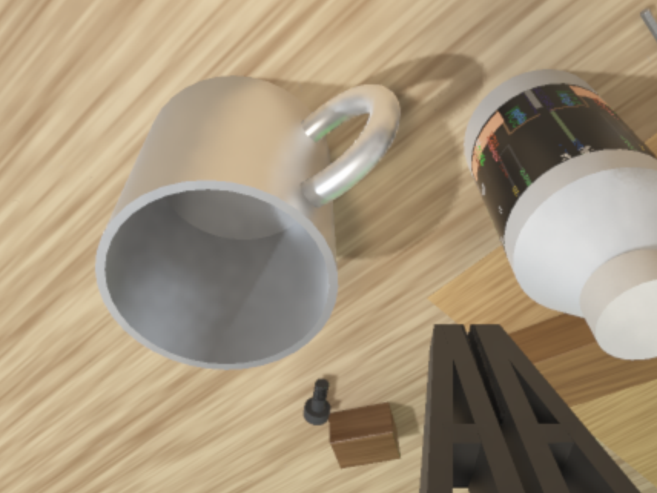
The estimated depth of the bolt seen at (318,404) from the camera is 0.35 m.
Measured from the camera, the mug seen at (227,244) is 0.29 m away.
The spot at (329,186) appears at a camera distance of 0.20 m.
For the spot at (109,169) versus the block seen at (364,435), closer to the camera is the spot at (109,169).
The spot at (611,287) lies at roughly 0.17 m from the camera.
